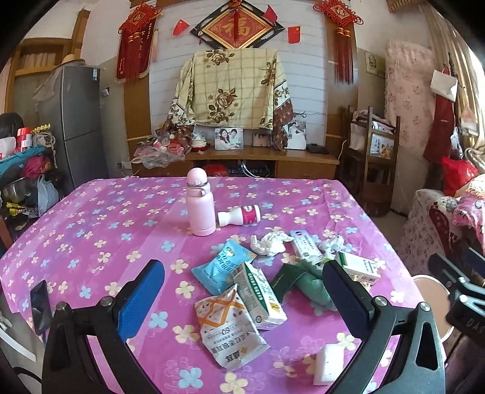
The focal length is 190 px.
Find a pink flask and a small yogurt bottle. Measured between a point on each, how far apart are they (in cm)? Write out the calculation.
Pink flask: at (200, 203), depth ≈ 42.1 cm
Small yogurt bottle: at (241, 215), depth ≈ 48.3 cm
Gap across the image ≈ 9.8 cm
Depth gap = 48.3 − 42.1 = 6.2 cm
Straight-line distance = √(gap across the image² + depth gap²) = √(9.8² + 6.2²) = 11.6 cm
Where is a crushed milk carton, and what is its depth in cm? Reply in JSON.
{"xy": [259, 295], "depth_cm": 25.0}
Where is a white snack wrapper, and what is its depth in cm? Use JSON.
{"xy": [227, 330], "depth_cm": 22.3}
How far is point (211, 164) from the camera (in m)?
1.560
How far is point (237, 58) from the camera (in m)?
1.200
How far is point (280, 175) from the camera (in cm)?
150.0
